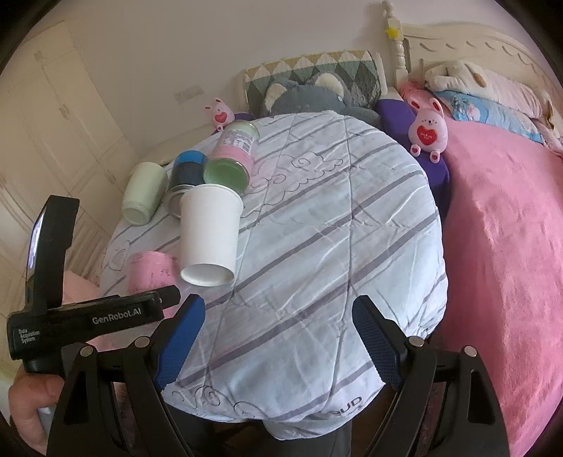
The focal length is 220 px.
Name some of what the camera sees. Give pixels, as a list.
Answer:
- pink bed (510, 246)

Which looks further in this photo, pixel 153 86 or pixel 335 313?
pixel 153 86

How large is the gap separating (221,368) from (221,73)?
56.92 inches

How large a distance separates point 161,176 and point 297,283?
0.329 metres

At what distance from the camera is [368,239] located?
0.192 m

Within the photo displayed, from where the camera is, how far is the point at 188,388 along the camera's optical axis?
0.505 ft

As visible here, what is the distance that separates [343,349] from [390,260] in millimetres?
87

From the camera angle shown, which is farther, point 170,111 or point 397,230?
point 170,111

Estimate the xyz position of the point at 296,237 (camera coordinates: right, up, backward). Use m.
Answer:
(0.019, 0.004, -0.218)

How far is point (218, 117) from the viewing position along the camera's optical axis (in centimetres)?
85.6

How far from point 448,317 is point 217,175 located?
0.584 m

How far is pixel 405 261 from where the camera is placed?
0.555 feet

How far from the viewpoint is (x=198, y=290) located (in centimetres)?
21.6

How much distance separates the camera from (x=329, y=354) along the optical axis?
14.2 centimetres

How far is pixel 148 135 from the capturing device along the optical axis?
1.509m

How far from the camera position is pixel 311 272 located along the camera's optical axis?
0.189 m

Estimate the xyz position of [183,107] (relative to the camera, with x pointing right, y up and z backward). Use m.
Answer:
(-0.690, 0.972, -1.251)

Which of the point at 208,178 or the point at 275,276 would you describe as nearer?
the point at 275,276
